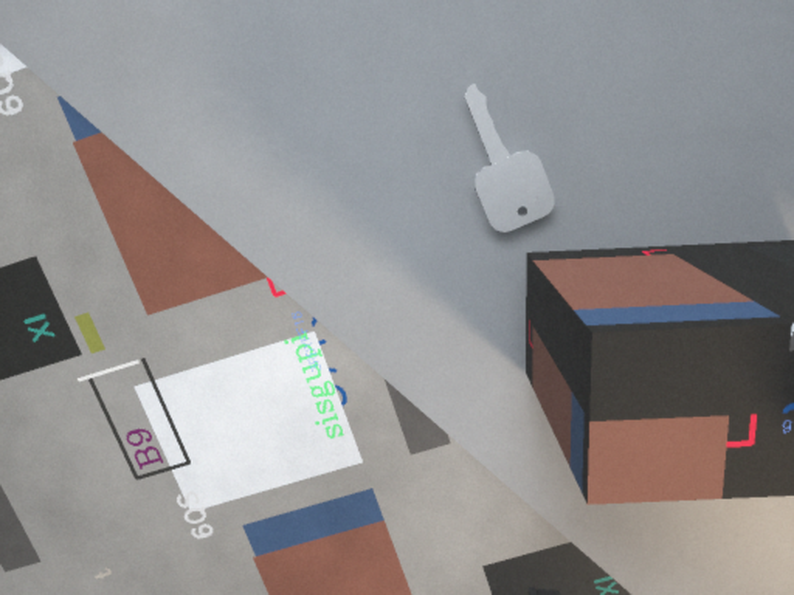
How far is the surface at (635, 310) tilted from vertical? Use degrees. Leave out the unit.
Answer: 0
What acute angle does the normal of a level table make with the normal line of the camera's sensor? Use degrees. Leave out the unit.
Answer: 16
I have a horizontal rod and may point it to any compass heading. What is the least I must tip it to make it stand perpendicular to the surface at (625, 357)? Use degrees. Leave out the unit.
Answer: 90
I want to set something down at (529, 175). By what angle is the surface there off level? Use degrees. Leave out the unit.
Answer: 0
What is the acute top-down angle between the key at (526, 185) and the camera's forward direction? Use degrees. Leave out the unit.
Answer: 23
